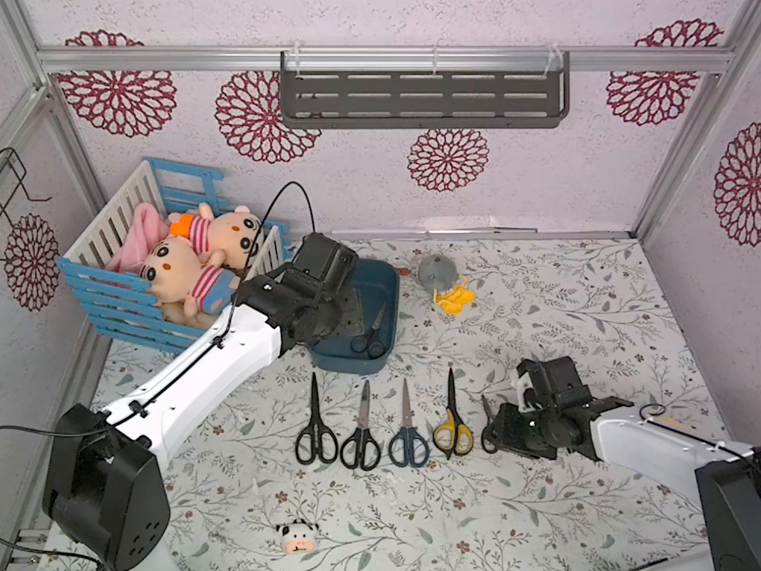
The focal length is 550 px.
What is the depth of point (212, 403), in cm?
52.7
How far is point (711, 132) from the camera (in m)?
1.042
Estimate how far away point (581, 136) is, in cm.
112.4
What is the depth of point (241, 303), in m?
0.583
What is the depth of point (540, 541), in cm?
83.7
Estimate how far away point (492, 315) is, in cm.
110.7
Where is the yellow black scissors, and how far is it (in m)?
(452, 435), 0.936 m
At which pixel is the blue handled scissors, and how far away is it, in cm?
(409, 445), 92.7 cm
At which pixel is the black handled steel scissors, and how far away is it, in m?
(361, 448), 0.925 m
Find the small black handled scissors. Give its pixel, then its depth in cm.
(375, 348), 104.8 cm
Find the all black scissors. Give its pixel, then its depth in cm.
(316, 440), 93.0 cm
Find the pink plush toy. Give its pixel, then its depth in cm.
(150, 229), 105.9 cm
